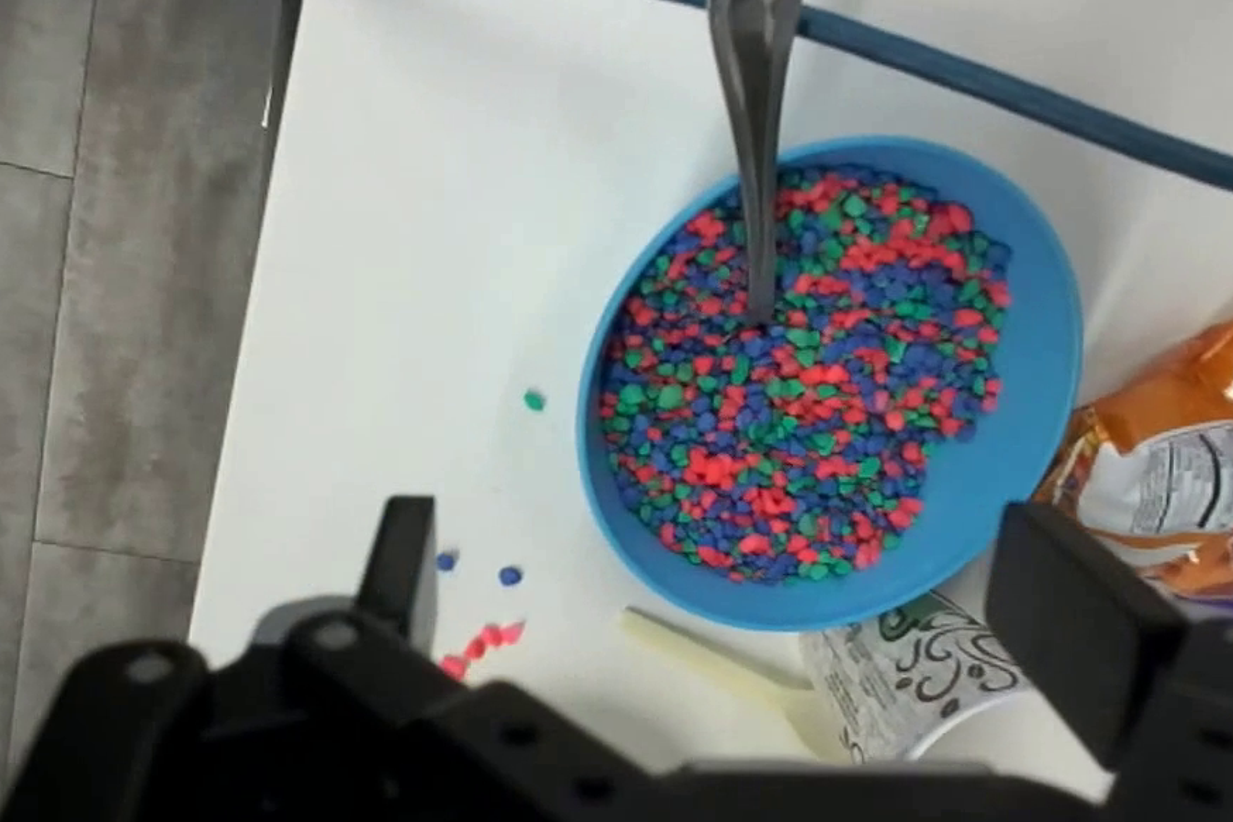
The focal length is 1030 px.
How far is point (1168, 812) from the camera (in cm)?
8.4
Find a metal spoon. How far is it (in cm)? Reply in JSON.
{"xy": [755, 86], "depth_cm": 27.9}
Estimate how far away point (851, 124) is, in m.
0.37
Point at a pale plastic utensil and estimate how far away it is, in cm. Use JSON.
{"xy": [711, 654], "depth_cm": 45.2}
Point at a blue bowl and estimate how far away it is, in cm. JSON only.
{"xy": [1022, 423], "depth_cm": 37.8}
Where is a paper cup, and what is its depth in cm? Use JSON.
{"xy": [906, 663], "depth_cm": 37.5}
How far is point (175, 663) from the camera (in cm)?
11.0
